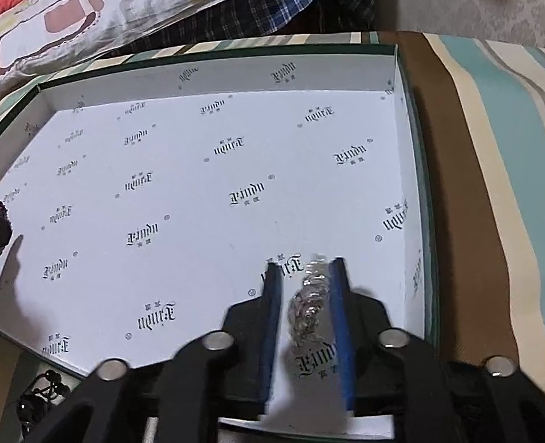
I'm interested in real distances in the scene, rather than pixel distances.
As the crow flies, point [229, 121] to point [406, 288] is fifteen centimetres.
The range from the camera to point [95, 429] is five centimetres.
The camera sees point [378, 339] at a depth of seven centimetres.
Point [18, 126] sits twenty-six centimetres from the camera.
Comparing point [60, 244] and point [406, 288], the smaller distance from the camera belongs to point [406, 288].
In the real scene, point [95, 429] and point [18, 126] are separated by thirty-two centimetres, point to point.
Measured point to point, point [378, 339] and point [280, 154] are fourteen centimetres apart.
